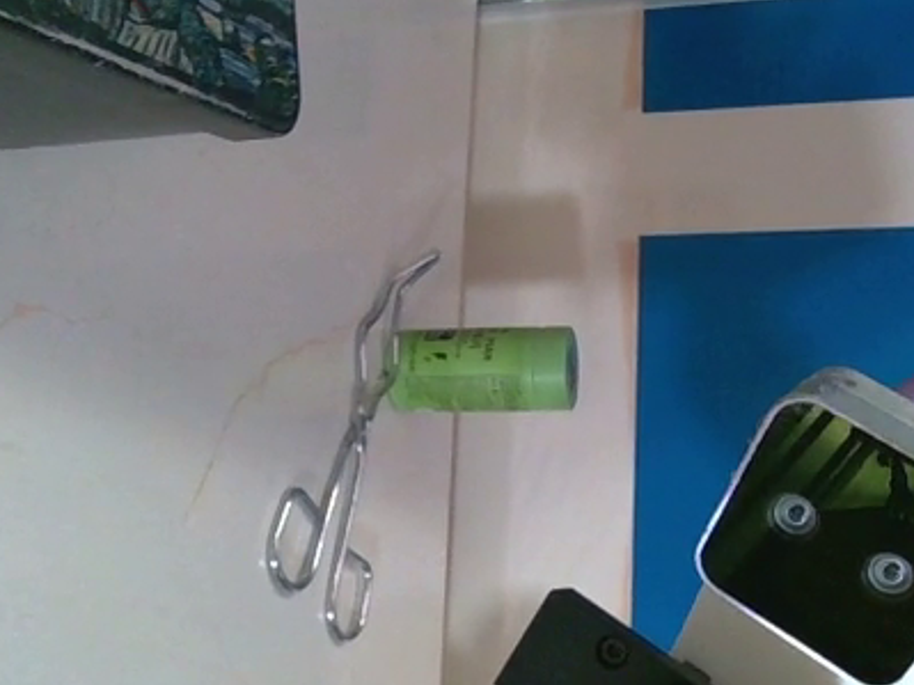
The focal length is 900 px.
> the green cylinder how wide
48 mm
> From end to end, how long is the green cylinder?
104 mm
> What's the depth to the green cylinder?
521 mm
